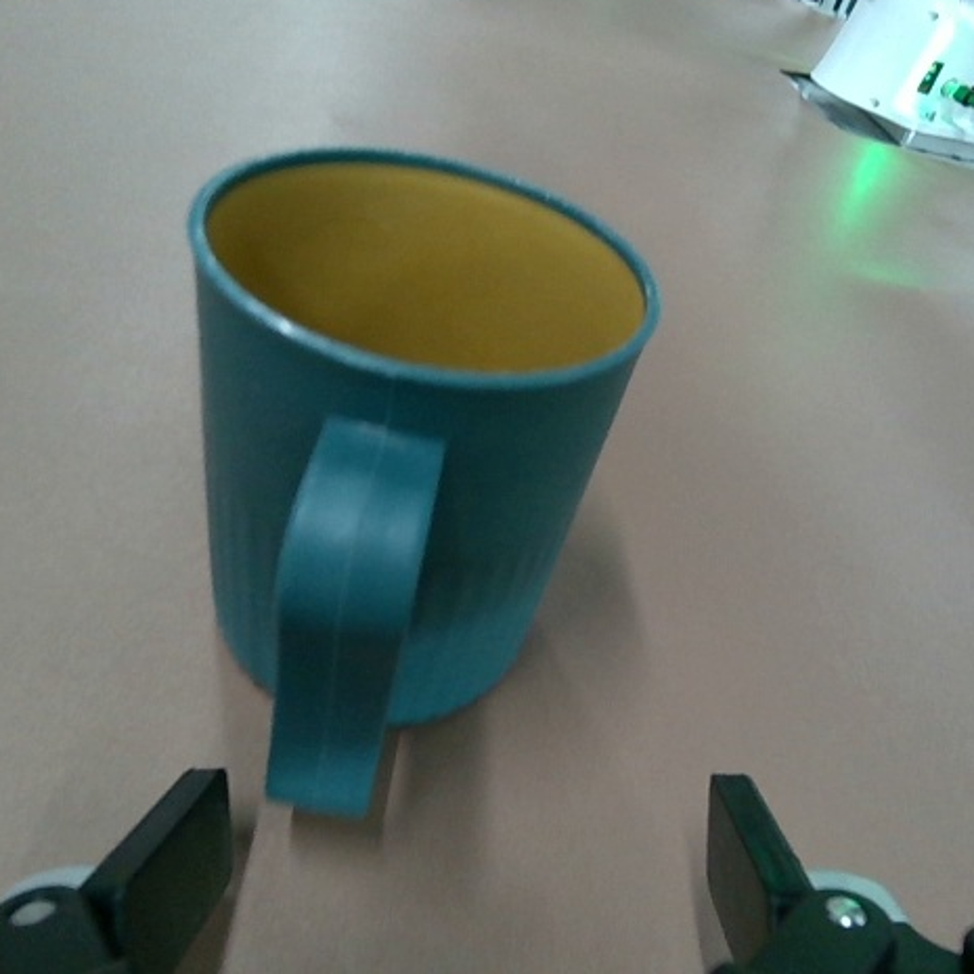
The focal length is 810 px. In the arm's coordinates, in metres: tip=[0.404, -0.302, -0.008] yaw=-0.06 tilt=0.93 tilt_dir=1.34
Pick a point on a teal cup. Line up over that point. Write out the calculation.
Teal cup: pixel (426, 329)
Going straight down, the gripper lands at: (470, 794)
Offset right in the image ≈ -0.022 m
Offset up in the image ≈ 0.085 m
Image right, in the arm's axes = (cos(yaw), sin(yaw)) = (cos(-0.06), sin(-0.06)) = (0.998, -0.060)
Image up, in the arm's axes = (-sin(yaw), cos(yaw)) = (0.060, 0.998)
Move = offset right × image right + offset up × image up = -0.022 × (0.998, -0.060) + 0.085 × (0.060, 0.998) = (-0.017, 0.086) m
New position = tip + move = (0.404, -0.302) + (-0.017, 0.086) = (0.387, -0.216) m
Length of the move = √((-0.017)² + 0.086²) = 0.088 m
Already lined up (within 0.02 m)? 0.088 ≥ 0.02, so no
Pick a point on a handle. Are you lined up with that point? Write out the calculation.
Handle: pixel (352, 554)
Going straight down, the gripper lands at: (470, 794)
Offset right in the image ≈ -0.028 m
Offset up in the image ≈ -0.009 m, ignoring height (the point only appears above the landing spot because of the viewpoint)
Image right, in the arm's axes = (cos(yaw), sin(yaw)) = (cos(-0.06), sin(-0.06)) = (0.998, -0.060)
Image up, in the arm's axes = (-sin(yaw), cos(yaw)) = (0.060, 0.998)
Move = offset right × image right + offset up × image up = -0.028 × (0.998, -0.060) + (-0.009) × (0.060, 0.998) = (-0.028, -0.007) m
New position = tip + move = (0.404, -0.302) + (-0.028, -0.007) = (0.376, -0.309) m
Length of the move = √((-0.028)² + (-0.007)²) = 0.029 m
Lined up (within 0.02 m)? 0.029 ≥ 0.02, so no
